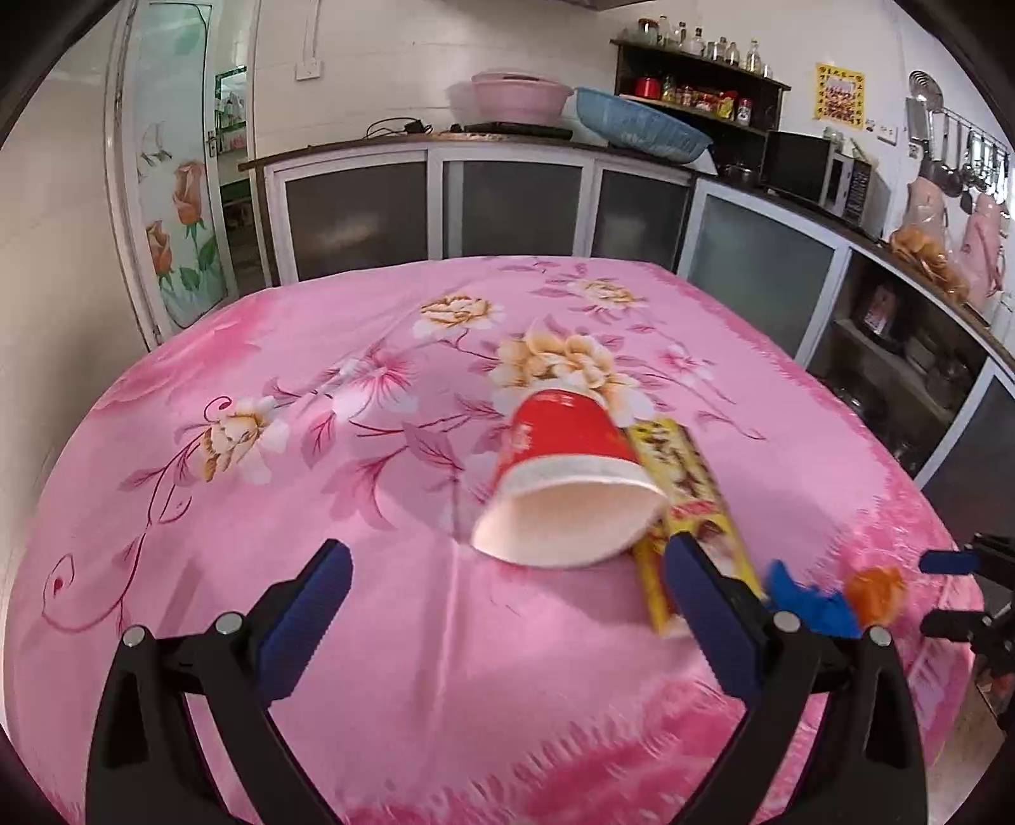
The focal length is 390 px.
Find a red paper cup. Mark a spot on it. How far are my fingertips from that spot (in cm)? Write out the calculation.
Where the fingertips would meet: at (505, 534), depth ≈ 13.1 cm
Red paper cup: at (564, 470), depth ≈ 15.1 cm
Ahead = object depth − fingertip depth = 15.1 − 13.1 = 2.0 cm
Right of the fingertips ≈ 2.3 cm
Down from the fingertips ≈ -2.0 cm
Distance = √(ahead² + right² + down²) = √(2.0² + 2.3² + (-2.0)²) = 3.6 cm
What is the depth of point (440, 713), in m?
0.13
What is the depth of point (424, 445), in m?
0.24
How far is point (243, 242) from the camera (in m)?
1.75
